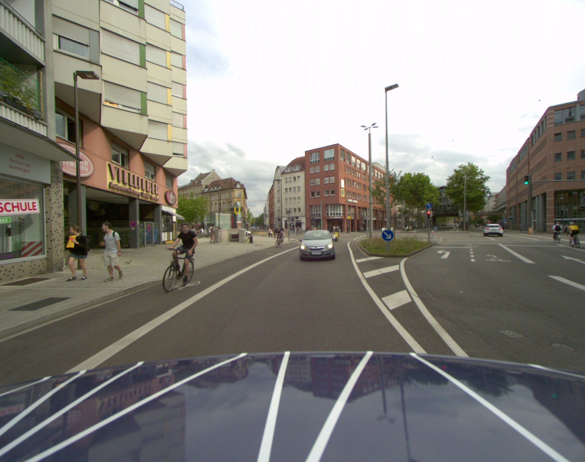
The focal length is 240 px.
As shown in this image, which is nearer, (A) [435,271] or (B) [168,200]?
(A) [435,271]

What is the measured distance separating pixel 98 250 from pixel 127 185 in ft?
34.0

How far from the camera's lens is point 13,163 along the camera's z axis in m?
6.67

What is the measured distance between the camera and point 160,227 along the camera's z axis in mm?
21133

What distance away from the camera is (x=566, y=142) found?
3890 cm

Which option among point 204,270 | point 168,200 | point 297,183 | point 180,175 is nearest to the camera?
point 204,270

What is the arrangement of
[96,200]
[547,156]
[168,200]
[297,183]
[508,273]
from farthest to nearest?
[297,183] > [547,156] > [168,200] > [96,200] > [508,273]

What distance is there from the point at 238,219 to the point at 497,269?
93.8 feet

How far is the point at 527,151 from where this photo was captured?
55801 mm

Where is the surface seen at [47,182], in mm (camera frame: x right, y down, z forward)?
(-8022, -1572, 7800)

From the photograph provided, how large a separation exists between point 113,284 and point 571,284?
43.7 feet

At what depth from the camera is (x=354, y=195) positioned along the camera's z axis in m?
69.1

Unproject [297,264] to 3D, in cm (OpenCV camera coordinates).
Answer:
(22, 155, 1133)

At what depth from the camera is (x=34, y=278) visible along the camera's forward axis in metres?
7.44

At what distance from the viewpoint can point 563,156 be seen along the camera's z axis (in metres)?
39.2

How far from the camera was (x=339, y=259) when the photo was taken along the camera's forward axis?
12.3m

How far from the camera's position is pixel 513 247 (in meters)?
18.4

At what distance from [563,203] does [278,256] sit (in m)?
53.8

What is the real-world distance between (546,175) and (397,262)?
48.9 metres

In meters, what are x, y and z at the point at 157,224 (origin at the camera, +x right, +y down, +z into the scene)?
(-11.78, -0.57, 20.92)

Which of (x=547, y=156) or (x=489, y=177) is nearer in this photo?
(x=547, y=156)

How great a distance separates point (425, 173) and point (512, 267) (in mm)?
62593

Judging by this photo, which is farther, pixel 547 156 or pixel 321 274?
pixel 547 156
